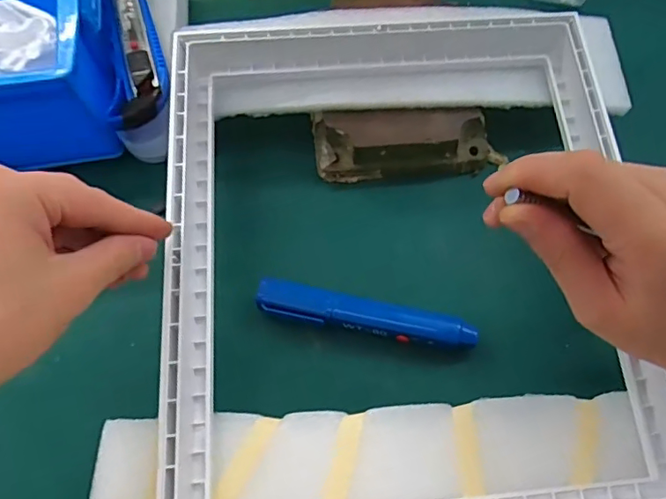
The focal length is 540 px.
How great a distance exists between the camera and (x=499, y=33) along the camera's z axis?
1.215 feet

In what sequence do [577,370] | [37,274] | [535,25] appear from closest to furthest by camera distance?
[37,274], [577,370], [535,25]

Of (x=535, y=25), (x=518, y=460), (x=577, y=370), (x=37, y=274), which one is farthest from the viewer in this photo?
(x=535, y=25)

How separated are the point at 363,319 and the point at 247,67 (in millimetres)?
190

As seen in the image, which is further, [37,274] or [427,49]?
[427,49]

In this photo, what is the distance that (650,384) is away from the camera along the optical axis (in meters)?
0.282

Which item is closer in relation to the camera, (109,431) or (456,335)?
(109,431)

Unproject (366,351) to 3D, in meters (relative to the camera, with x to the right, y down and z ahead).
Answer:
(0.023, 0.068, 0.349)

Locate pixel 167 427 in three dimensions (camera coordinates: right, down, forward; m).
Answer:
(-0.082, 0.090, 0.273)

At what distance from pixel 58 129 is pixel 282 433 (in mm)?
249

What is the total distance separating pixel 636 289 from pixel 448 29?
23.8 centimetres

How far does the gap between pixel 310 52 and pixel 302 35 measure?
12 millimetres

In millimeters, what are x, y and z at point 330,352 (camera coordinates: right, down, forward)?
(-1, 68, 351)

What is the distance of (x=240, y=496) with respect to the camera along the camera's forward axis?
0.921 feet

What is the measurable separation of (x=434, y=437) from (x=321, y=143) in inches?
8.78

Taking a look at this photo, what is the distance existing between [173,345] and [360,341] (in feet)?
0.391

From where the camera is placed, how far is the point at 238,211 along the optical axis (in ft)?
1.322

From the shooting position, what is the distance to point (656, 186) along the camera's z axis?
0.194m

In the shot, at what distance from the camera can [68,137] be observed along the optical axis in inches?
15.28

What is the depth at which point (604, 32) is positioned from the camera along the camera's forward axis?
0.407 metres

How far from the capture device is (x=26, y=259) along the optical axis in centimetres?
22.6

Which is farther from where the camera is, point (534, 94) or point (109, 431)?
point (534, 94)

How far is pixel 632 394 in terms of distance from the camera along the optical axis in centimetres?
28.5
